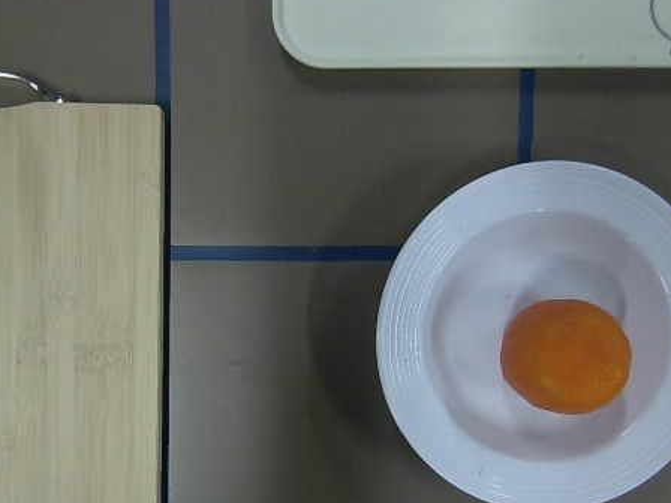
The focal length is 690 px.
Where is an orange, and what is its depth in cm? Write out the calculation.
Position in the image: (565, 351)
Edge pixels: (566, 300), (566, 412)
Size in the image = 412 - 300 = 112 px
Physical size ≈ 6.7 cm
Depth = focal length · physical size / size in the image = 690 · 6.7 / 112 = 41.3 cm
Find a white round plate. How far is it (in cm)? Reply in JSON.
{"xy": [532, 232], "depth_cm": 45.2}
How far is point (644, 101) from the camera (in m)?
0.465
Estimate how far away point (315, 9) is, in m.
0.455
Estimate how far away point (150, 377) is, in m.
0.462
